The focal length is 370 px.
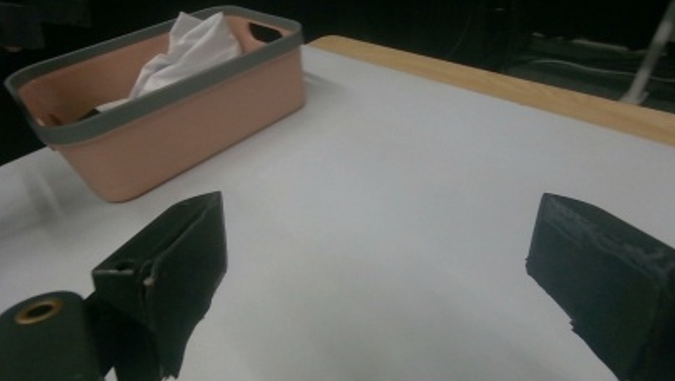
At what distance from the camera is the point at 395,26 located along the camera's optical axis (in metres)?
1.536

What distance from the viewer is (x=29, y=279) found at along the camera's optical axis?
0.285 meters

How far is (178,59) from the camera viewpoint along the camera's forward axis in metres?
0.464

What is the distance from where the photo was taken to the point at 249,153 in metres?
0.379

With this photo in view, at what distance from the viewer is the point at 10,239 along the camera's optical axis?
1.058 feet

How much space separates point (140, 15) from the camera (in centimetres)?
68.9

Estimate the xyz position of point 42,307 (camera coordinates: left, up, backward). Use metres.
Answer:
(0.048, -0.019, -0.059)

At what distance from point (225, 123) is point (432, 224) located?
227 mm

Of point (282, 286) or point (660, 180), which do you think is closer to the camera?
point (282, 286)

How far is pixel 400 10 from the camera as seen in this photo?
1.492 meters

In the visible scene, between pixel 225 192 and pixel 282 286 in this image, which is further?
pixel 225 192

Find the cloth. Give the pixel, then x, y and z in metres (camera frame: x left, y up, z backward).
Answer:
(185, 47), at (0.192, 0.180, -0.461)

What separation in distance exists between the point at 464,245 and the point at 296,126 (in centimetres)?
23.1

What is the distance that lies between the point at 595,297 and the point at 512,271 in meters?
0.180

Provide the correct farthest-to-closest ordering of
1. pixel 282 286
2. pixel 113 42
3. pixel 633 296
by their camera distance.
1. pixel 113 42
2. pixel 282 286
3. pixel 633 296

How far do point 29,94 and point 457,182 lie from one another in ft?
1.462

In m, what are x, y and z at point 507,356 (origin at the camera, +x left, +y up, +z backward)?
(-0.093, -0.091, -0.197)

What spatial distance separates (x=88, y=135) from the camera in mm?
286

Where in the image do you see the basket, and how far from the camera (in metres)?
[195,84], 0.326 metres
